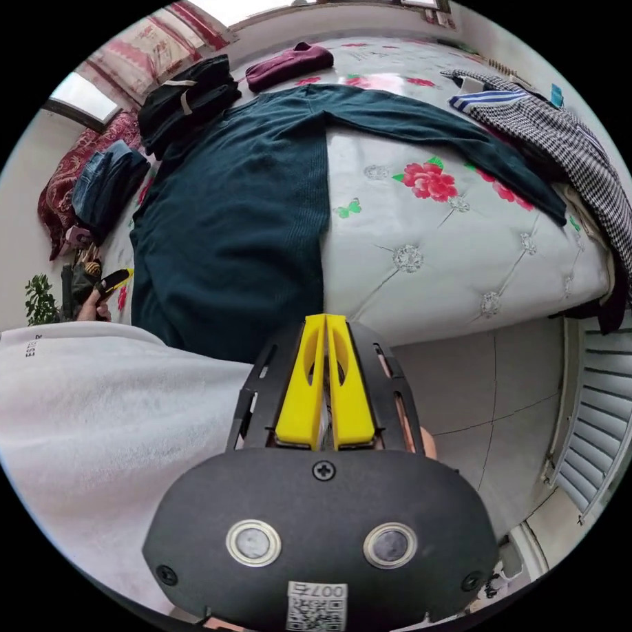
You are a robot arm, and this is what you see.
Locate a bed and estimate the distance from the camera (cm). It may not be in the frame, in which case answer "None". (427, 259), 19.4 centimetres
